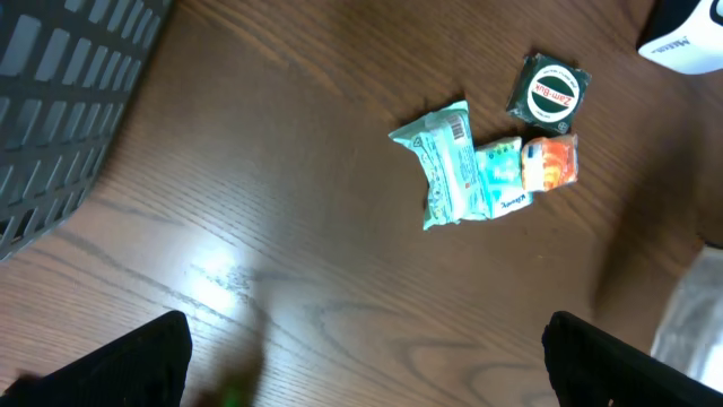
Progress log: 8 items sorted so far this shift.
1. What distance along the pointing axis separates the jaws from the grey slotted basket at (57, 91)?
13.6 cm
2. how do i move the hand so it points straight at the grey slotted basket at (57, 91), left/right and up/down
Left: 16.9 cm, then up: 4.0 cm
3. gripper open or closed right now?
Open, fingers wide apart
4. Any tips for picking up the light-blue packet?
Pinch it gently across its narrow width so the soft wrapper doesn't slip or tear.
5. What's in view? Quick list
Grey slotted basket, light-blue packets, orange-and-white wrapped item, small dark-green Zam-Buk box, partial white objects at right, wooden table, black gripper fingers
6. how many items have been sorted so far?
8 items have been sorted so far.
